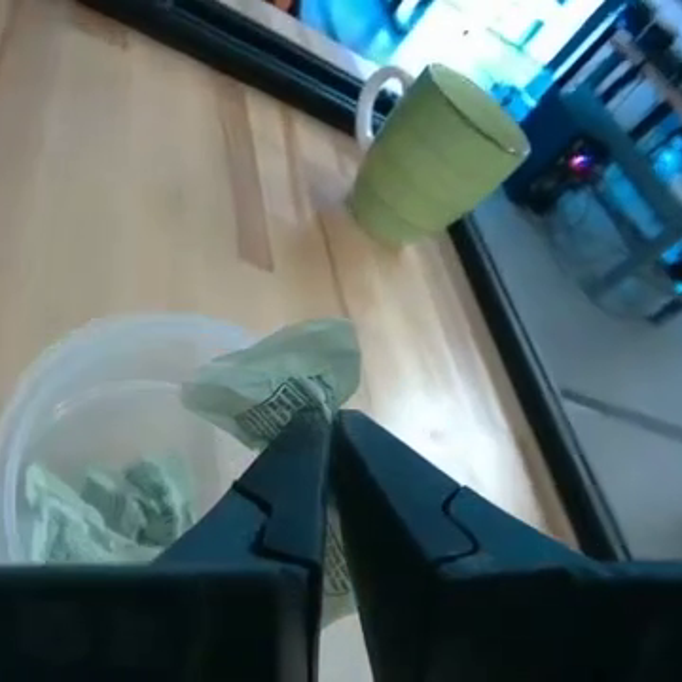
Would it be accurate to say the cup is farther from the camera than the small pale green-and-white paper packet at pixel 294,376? yes
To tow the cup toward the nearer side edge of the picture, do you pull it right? yes
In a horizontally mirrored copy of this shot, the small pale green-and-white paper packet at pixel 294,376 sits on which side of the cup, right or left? right
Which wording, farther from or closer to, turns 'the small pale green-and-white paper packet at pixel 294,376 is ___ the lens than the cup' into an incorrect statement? farther from
